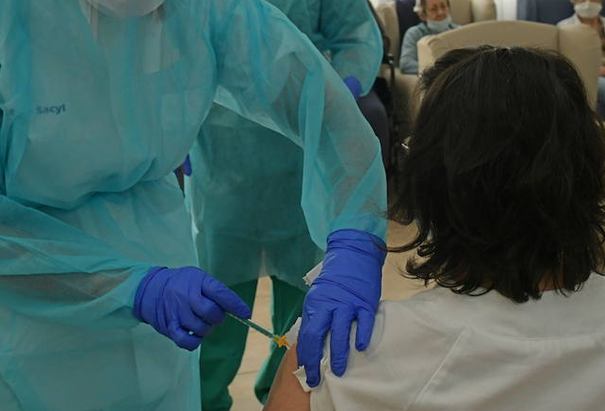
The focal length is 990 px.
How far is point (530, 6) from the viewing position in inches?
212

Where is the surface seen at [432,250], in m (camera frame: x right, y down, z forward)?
(0.14, 0.05, 1.06)

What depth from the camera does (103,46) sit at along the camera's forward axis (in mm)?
1235

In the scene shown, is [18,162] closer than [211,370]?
Yes

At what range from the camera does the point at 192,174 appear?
2.49 metres

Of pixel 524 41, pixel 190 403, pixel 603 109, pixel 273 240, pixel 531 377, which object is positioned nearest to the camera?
pixel 531 377

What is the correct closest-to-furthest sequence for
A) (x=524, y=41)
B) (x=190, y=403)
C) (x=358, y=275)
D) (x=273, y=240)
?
(x=358, y=275)
(x=190, y=403)
(x=273, y=240)
(x=524, y=41)

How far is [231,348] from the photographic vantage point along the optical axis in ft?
8.58

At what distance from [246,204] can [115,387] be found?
1.19 metres

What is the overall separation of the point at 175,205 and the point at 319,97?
254 millimetres

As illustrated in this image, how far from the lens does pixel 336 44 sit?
2668 millimetres

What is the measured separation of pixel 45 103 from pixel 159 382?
405 millimetres

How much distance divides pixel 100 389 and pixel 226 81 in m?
0.45

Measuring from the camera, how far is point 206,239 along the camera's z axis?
249 cm

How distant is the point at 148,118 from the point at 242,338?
1.44 metres

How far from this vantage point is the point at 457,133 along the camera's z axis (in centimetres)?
100

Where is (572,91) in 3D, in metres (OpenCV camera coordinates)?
(0.27, -0.12, 1.01)

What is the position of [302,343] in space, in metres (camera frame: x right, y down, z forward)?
(0.00, 0.14, 1.03)

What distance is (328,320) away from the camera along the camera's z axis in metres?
1.04

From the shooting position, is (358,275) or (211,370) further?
(211,370)

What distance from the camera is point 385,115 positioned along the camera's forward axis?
455cm

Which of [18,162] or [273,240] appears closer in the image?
[18,162]

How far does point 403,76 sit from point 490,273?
4020 mm
